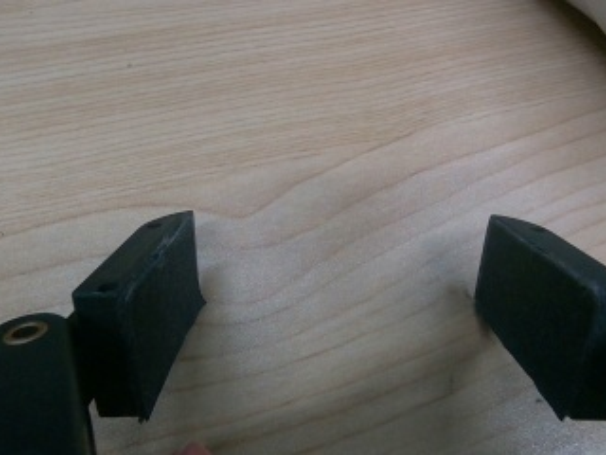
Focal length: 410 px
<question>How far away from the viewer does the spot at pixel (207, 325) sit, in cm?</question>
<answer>10.3 cm</answer>
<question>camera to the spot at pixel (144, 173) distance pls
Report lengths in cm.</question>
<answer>12.3 cm</answer>
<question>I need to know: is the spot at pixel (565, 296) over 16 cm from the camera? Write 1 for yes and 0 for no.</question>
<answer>0</answer>
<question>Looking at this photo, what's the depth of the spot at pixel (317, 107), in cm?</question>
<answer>13.5 cm</answer>
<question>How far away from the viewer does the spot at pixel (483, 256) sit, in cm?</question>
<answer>9.0 cm</answer>
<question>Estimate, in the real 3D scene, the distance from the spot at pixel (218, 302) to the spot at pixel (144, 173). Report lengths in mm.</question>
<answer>47 mm</answer>
